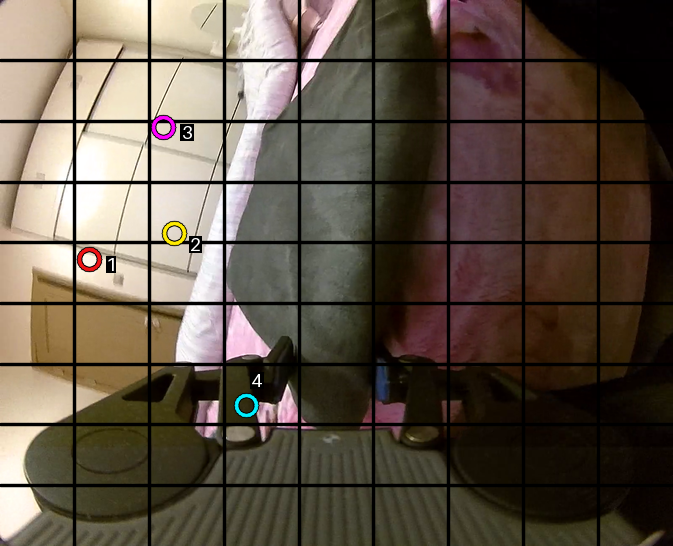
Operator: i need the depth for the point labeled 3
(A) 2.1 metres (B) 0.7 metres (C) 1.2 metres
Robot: A
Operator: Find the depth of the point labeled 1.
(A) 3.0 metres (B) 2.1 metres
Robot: B
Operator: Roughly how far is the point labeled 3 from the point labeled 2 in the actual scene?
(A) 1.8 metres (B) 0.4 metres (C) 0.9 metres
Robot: C
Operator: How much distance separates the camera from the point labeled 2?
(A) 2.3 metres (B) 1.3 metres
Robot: A
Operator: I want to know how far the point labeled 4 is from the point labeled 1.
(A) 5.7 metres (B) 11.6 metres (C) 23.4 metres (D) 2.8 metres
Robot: D
